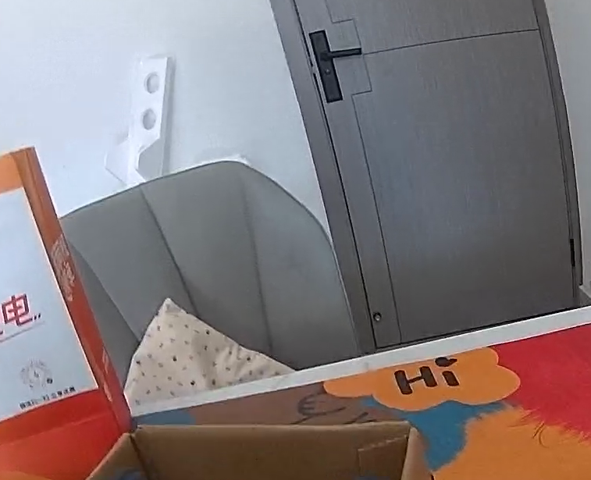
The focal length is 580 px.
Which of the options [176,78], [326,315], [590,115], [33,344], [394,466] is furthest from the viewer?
[176,78]

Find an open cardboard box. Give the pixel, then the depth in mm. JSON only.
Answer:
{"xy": [275, 467], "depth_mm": 266}

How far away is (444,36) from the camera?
177.0cm

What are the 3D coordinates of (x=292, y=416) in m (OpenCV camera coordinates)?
(-0.002, 0.143, 0.459)

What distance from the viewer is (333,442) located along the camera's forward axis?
25.5 cm

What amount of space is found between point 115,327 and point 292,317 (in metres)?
0.288

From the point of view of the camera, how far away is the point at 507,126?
1.838m

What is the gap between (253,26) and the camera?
1775 millimetres

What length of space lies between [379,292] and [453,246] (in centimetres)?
30.1

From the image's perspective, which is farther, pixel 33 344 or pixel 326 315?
pixel 326 315

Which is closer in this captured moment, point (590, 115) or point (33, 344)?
point (33, 344)

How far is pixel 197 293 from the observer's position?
3.069 feet

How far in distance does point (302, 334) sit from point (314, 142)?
1035 mm

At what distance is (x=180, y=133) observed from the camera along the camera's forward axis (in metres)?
1.865

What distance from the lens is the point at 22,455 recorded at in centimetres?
39.9

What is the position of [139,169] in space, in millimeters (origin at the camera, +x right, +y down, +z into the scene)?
(-464, -221, 1713)

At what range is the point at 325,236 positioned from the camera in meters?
0.937

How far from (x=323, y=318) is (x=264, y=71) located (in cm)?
110.7
